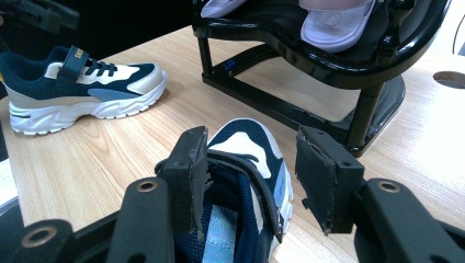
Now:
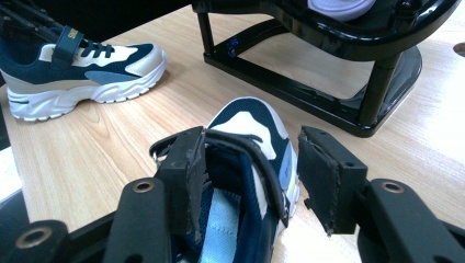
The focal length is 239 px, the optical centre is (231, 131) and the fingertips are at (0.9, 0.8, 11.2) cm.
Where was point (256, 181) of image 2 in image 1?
[253, 199]
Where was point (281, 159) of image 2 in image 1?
[275, 178]
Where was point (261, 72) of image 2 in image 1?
[257, 94]
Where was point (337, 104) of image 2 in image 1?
[328, 126]
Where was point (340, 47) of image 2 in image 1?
[329, 75]
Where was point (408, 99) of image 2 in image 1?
[393, 122]
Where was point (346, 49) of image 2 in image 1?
[334, 78]
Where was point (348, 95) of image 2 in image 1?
[338, 118]
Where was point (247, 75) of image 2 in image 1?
[243, 95]
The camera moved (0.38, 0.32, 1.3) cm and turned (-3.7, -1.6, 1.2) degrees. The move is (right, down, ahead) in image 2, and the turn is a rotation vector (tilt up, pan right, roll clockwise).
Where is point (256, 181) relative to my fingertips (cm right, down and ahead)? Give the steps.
Same point in image 1: (253, 199)
Lens distortion: small
With the camera's turn undone = (253, 199) rotated by (3.7, 1.6, -1.2) degrees = (261, 182)
Disparity in x = 261 - 256 = 5 px, too small to triangulate
Depth by eye ~ 10.3 cm
Right of the camera = (x - centre x) * depth / focal length = (256 - 231) * 10.3 / 239 = 1.1 cm
Down from the camera = (y - centre y) * depth / focal length = (181 - 131) * 10.3 / 239 = 2.2 cm
From the fingertips = (right, down, depth) - fingertips = (1.1, 2.2, 10.3) - (0.9, 0.8, 11.2) = (0.2, 1.4, -0.9) cm
Would the fingertips close on that exact spot? yes
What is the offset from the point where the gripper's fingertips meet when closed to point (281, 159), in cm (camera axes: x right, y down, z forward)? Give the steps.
Same point in image 1: (275, 178)
Lens distortion: small
With the camera's turn undone = (275, 178) rotated by (3.7, 1.6, -1.2) degrees = (282, 161)
Disparity in y = 161 - 159 = 2 px, too small to triangulate
Depth by eye ~ 16.7 cm
Right of the camera = (x - centre x) * depth / focal length = (281 - 231) * 16.7 / 239 = 3.5 cm
Down from the camera = (y - centre y) * depth / focal length = (159 - 131) * 16.7 / 239 = 2.0 cm
From the fingertips = (right, down, depth) - fingertips = (3.5, 2.0, 16.7) - (0.9, 0.8, 11.2) = (2.6, 1.2, 5.5) cm
Would the fingertips close on that exact spot? no
